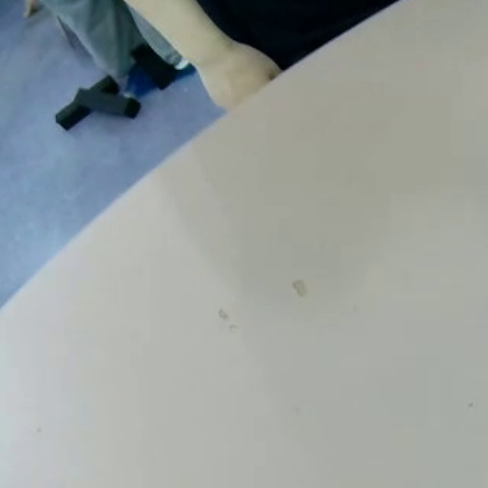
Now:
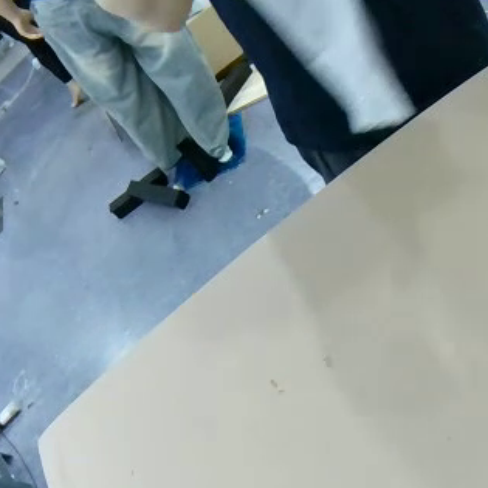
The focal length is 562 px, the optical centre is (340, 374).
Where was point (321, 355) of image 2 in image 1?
[288, 279]
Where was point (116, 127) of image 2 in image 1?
[68, 34]
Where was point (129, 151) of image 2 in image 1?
[80, 59]
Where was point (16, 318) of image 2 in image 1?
out of view
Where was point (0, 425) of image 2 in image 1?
out of view
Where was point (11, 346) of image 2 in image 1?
out of view
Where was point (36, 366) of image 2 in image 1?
out of view
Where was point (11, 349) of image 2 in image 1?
out of view
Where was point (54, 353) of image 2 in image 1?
out of view
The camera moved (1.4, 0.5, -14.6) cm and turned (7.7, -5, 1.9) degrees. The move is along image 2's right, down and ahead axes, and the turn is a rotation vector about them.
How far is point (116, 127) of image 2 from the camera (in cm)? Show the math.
Match in image 1: (68, 34)
Lens distortion: too large to triangulate
Estimated depth ≈ 262.3 cm
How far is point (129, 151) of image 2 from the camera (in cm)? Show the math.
Match in image 1: (80, 59)
Lens distortion: too large to triangulate
Estimated depth ≈ 246.5 cm
